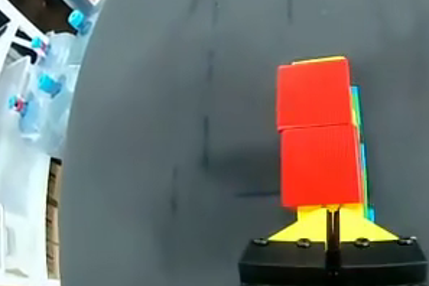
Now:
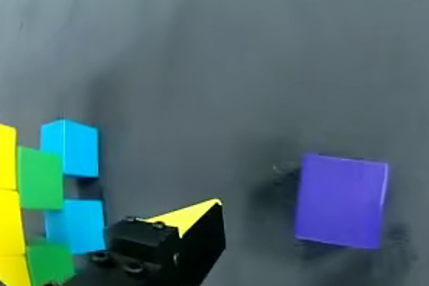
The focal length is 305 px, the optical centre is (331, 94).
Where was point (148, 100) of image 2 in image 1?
[404, 83]
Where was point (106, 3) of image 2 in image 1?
[334, 10]
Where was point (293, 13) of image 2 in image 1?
out of view
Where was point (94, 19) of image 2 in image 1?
[324, 20]
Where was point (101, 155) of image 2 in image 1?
[360, 119]
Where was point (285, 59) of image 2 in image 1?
out of view
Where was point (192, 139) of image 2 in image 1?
out of view
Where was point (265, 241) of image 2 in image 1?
out of view
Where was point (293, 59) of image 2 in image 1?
out of view
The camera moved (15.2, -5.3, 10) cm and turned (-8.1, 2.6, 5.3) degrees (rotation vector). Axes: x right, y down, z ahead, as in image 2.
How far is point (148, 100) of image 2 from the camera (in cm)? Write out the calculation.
Match in image 1: (404, 83)
Lens distortion: too large to triangulate
Depth ≈ 15.0 cm
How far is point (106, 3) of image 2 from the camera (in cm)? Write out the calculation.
Match in image 1: (334, 10)
Lens distortion: too large to triangulate
Depth ≈ 17.8 cm
